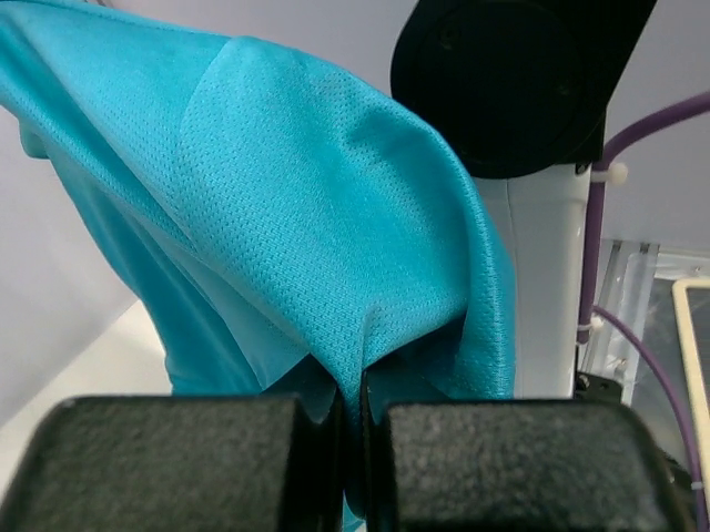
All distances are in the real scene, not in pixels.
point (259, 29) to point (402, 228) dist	60.1 cm
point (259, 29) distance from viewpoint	59.7 cm
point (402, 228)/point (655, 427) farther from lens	point (655, 427)
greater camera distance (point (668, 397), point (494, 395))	point (668, 397)
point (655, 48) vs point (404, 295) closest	point (404, 295)
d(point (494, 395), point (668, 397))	37.5 cm
